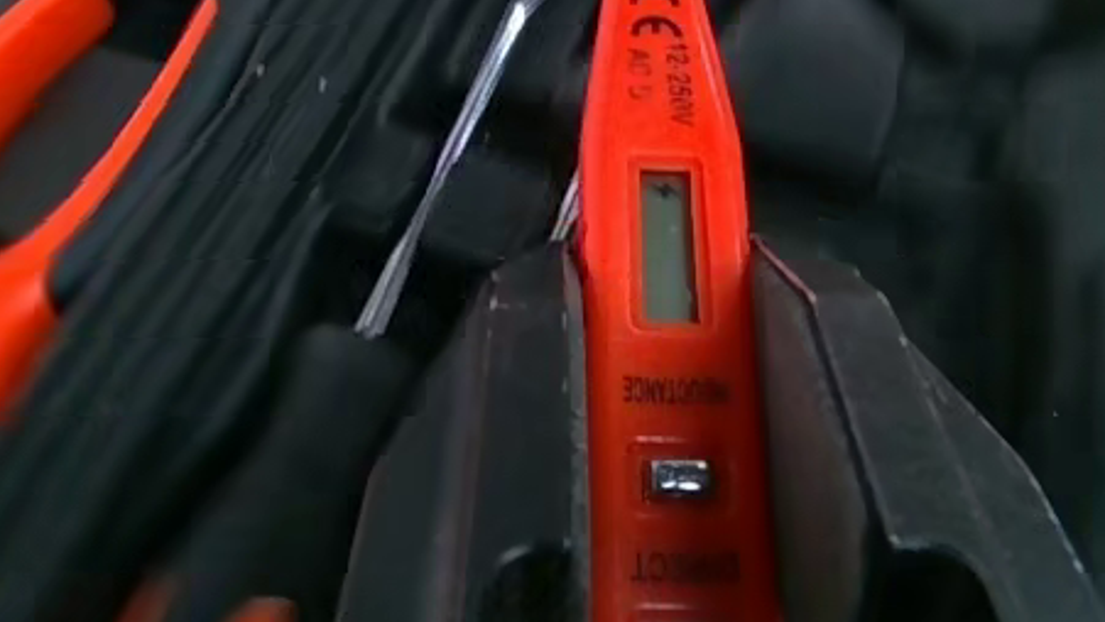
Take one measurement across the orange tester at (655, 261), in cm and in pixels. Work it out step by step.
Real size ~ 1.6 cm
Opposite edges: (579, 263), (748, 259)
Size in pixels = sqrt((748 - 579)**2 + (263 - 259)**2) = 169 px
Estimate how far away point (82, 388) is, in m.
0.126
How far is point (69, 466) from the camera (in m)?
0.120
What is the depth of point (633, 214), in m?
0.092
